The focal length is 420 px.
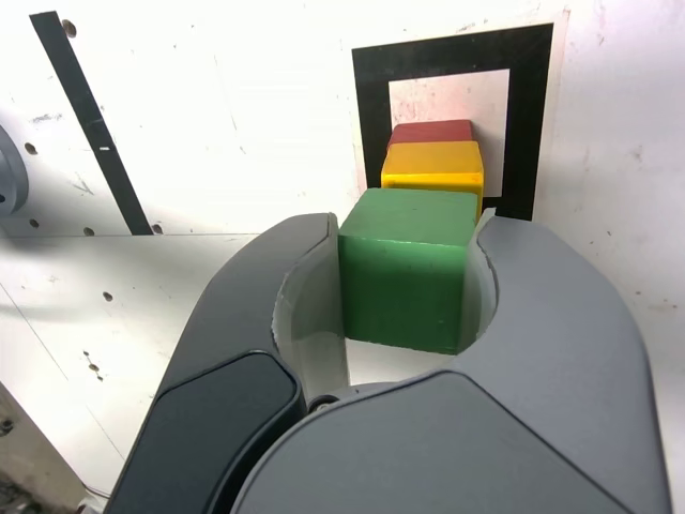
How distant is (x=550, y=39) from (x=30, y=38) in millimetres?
297

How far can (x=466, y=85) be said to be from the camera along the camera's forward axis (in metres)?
0.217

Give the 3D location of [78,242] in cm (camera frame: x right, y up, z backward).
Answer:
(-21.4, 1.2, -34.1)

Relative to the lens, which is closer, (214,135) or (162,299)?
(214,135)

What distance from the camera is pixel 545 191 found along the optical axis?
0.238 metres

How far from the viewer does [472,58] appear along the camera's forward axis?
0.687 ft

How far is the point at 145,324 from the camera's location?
380 mm

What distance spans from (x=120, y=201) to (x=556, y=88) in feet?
0.959

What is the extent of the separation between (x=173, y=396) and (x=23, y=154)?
326 millimetres

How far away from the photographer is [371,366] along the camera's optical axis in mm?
347

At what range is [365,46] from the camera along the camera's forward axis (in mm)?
217

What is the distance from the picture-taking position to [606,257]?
9.91 inches

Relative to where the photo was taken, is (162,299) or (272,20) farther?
(162,299)

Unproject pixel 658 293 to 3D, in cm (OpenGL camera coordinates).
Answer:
(19.9, -2.3, -25.8)

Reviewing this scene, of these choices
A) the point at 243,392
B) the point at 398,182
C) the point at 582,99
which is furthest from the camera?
the point at 582,99

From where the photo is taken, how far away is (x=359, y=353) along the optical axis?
0.342 metres

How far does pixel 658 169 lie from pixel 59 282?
1.488ft

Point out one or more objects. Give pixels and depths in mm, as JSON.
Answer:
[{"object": "thin black strip", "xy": [91, 118], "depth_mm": 275}, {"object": "white table", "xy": [234, 107], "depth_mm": 250}]
